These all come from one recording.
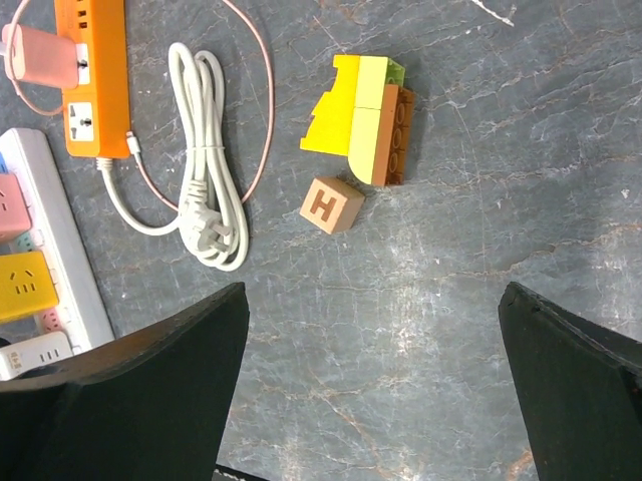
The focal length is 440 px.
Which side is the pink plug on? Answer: left
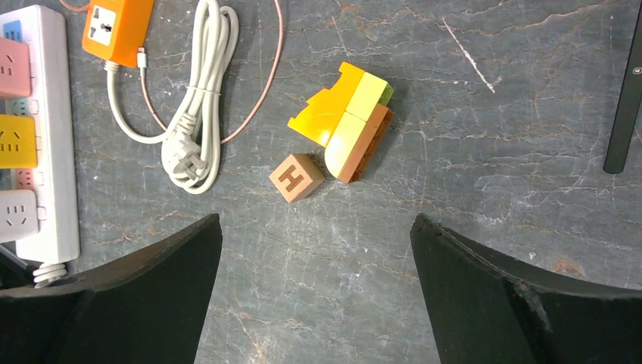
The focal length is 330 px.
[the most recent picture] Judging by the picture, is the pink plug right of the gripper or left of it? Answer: left
